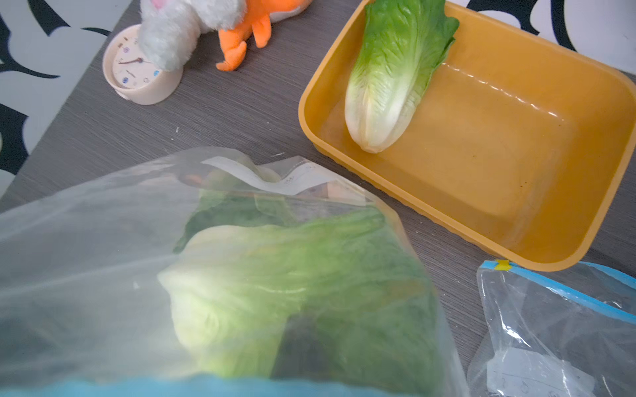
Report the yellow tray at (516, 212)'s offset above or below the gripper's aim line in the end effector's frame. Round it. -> The gripper's vertical error to the yellow tray at (516, 212), expressed in its own frame, is 6 cm down.
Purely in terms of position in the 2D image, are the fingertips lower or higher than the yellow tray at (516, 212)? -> The fingertips are lower in the 2D image.
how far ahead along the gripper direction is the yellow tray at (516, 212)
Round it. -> The forward offset of the yellow tray from the gripper's fingertips along the tool axis is 20 cm.
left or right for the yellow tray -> For alignment with the yellow tray, the direction of travel is right.
